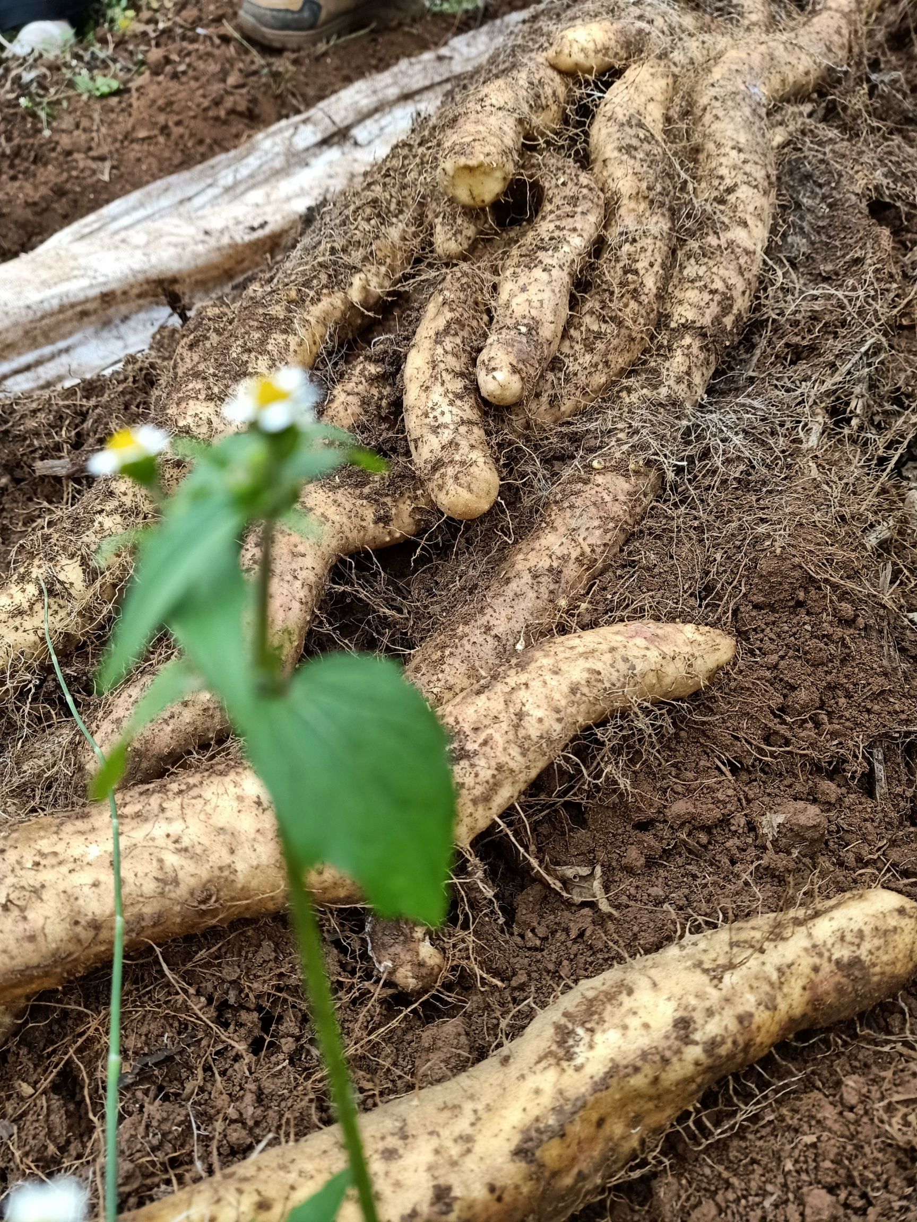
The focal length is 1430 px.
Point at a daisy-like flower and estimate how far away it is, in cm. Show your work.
Pixel: (275, 400)
Opposite edges: (223, 411), (322, 391)
Span in pixels = sqrt((322 - 223)^2 + (411 - 391)^2) = 101 px
True span ≈ 1.5 cm
Depth = focal length * true span / span in pixels = 1430 * 1.5 / 101 = 21.2 cm
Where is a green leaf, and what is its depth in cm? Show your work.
Pixel: (360, 781)
Opposite edges: (306, 664), (431, 923)
Span in pixels = sqrt((431 - 306)^2 + (923 - 664)^2) = 288 px
True span ≈ 4.3 cm
Depth = focal length * true span / span in pixels = 1430 * 4.3 / 288 = 21.4 cm
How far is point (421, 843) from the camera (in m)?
0.216
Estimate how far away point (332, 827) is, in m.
0.208
